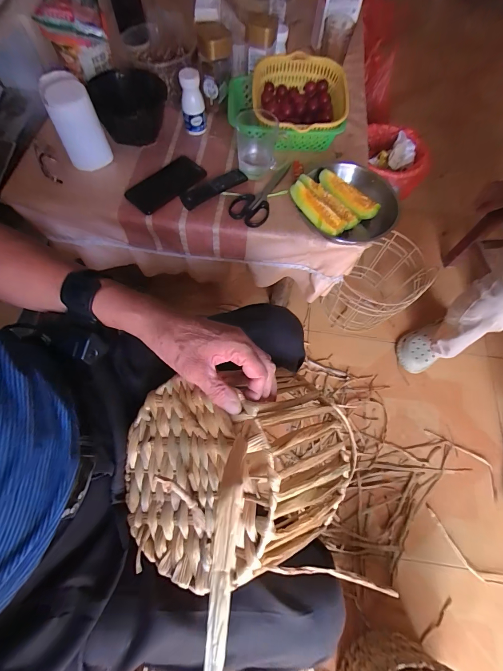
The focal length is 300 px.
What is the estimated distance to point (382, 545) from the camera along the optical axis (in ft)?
2.509

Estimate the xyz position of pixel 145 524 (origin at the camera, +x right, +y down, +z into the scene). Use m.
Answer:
(-0.128, 0.228, 0.366)

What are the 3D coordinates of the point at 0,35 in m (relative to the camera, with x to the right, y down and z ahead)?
(-0.564, -0.673, 0.679)

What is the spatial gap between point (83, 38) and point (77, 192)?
277 millimetres

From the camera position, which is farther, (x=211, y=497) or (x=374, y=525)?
(x=374, y=525)

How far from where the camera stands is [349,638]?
2.284ft

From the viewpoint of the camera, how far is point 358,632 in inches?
27.72

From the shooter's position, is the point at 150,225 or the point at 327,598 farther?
the point at 150,225

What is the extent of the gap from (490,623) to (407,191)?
121.1 centimetres

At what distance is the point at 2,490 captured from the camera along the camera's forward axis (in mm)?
263

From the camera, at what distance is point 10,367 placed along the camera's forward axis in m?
0.295

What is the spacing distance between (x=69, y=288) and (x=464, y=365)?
1.108 meters

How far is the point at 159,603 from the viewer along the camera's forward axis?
0.341m

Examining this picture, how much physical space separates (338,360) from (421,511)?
1.481 feet

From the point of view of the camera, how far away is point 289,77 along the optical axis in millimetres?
687

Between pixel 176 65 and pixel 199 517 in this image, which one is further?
pixel 176 65

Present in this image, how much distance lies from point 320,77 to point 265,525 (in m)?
0.858

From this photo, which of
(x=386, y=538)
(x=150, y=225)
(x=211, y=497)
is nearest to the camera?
(x=211, y=497)

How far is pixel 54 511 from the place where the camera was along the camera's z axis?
294 millimetres

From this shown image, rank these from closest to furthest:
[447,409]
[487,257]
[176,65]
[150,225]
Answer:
[150,225] < [176,65] < [447,409] < [487,257]

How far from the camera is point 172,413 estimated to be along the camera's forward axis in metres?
0.371

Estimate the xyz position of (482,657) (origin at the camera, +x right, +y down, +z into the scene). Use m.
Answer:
(0.519, 0.722, 0.679)

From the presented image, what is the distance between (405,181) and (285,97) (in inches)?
21.27
